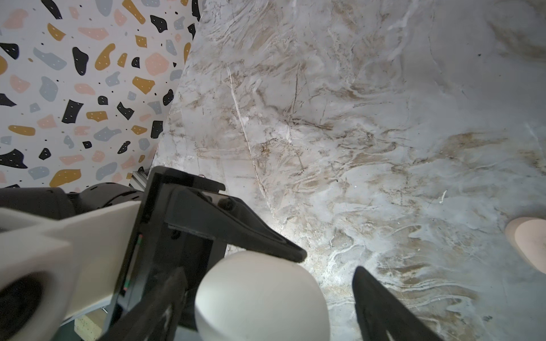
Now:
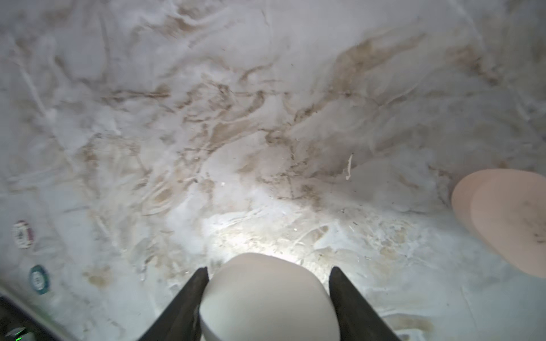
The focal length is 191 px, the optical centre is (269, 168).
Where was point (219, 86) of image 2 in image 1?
[367, 133]
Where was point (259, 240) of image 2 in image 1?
[372, 223]
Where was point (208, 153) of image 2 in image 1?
[350, 167]
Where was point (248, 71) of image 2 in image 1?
[389, 129]
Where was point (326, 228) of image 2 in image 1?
[419, 226]
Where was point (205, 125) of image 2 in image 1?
[351, 151]
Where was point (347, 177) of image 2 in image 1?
[440, 202]
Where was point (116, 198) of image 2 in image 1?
[277, 177]
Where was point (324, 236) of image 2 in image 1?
[417, 231]
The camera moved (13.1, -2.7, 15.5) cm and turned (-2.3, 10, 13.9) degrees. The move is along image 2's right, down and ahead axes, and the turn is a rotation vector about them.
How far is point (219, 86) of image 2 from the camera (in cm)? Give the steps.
Match in image 1: (367, 133)
Lens distortion: small
Without the rotation = (367, 133) rotated by (2.3, -10, -13.9) degrees = (318, 110)
Disparity in x = 318 - 219 = 99 px
Pixels from centre = 318 - 269 = 49 px
Depth = (focal length × move right - pixels from centre × move ahead) / disparity = (191 × 13.1 - 49 × 15.5) / 99 = (2502.1 - 759.5) / 99 = 1742.6 / 99 = 17.6 cm
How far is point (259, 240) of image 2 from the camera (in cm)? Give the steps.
Match in image 1: (372, 223)
Lens distortion: small
Without the rotation = (372, 223) rotated by (2.3, -10, -13.9) degrees = (340, 191)
Disparity in x = 340 - 259 = 81 px
Pixels from centre = 340 - 269 = 71 px
Depth = (focal length × move right - pixels from centre × move ahead) / disparity = (191 × 13.1 - 71 × 15.5) / 81 = (2502.1 - 1100.5) / 81 = 1401.6 / 81 = 17.3 cm
